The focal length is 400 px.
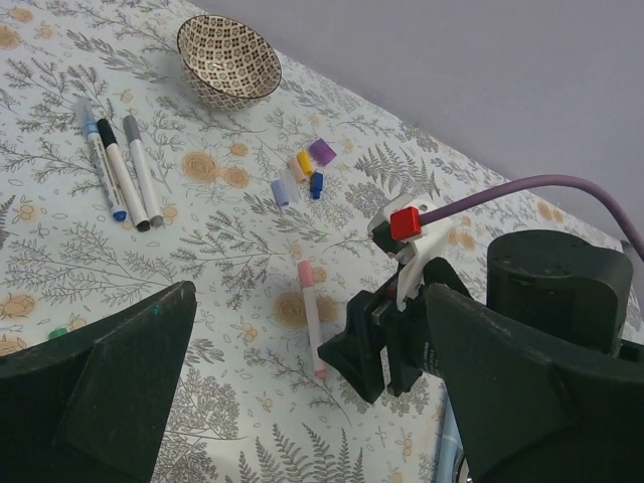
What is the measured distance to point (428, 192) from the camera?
59.3 cm

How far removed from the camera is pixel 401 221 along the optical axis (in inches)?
10.27

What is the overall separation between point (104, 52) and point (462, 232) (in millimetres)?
520

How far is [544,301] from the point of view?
0.212 m

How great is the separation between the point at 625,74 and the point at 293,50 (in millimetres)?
464

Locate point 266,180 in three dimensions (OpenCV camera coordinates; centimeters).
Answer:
(-5.6, -7.5, 46.0)

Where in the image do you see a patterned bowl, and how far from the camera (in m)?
[229, 60], 0.477 m

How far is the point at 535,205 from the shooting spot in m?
0.730

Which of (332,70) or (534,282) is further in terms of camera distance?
(332,70)

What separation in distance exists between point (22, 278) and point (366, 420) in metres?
0.336

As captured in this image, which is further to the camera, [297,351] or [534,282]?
[297,351]

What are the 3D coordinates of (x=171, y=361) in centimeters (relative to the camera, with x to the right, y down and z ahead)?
(-4.6, 3.8, 12.6)

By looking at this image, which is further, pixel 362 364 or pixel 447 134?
pixel 447 134

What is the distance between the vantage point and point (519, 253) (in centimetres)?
22.7

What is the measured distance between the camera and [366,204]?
20.55 inches

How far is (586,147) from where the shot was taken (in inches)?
25.69

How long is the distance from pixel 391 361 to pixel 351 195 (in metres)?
0.263

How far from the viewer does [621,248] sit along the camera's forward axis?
83.6 cm
